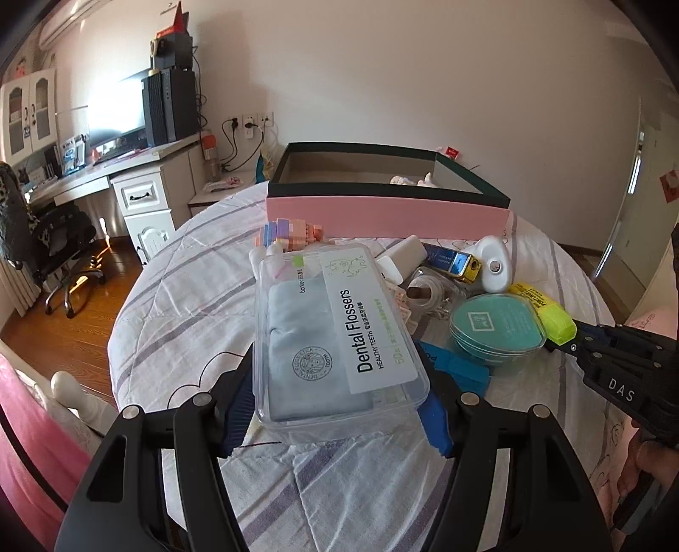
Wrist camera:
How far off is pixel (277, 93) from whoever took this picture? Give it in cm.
Roughly 108.3 centimeters from the viewpoint.
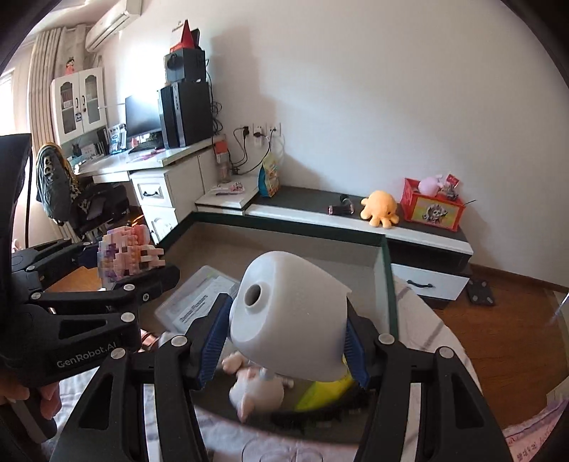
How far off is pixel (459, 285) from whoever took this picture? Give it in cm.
Roughly 85.3 centimeters from the viewpoint.
